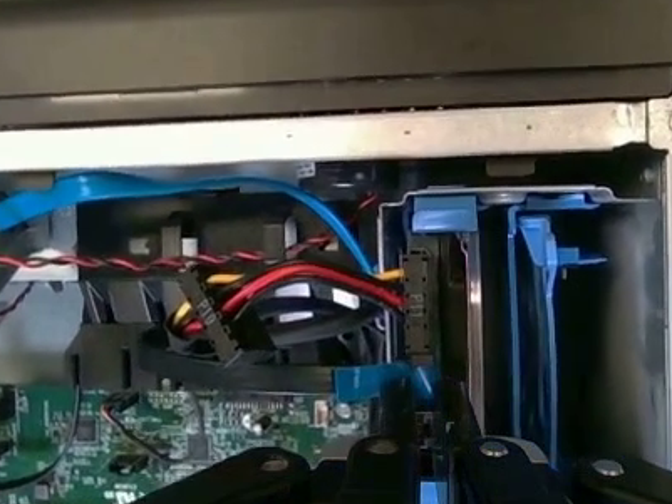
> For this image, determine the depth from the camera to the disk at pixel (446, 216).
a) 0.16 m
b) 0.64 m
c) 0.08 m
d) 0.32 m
a
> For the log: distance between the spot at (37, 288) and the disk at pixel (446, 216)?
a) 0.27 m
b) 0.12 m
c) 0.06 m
a
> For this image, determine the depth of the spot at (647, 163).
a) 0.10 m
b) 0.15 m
b
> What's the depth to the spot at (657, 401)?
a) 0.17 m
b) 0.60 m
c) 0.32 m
a
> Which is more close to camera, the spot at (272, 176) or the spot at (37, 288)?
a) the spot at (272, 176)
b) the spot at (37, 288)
a
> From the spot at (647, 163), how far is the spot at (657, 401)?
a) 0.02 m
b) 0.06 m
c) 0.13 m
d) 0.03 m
b
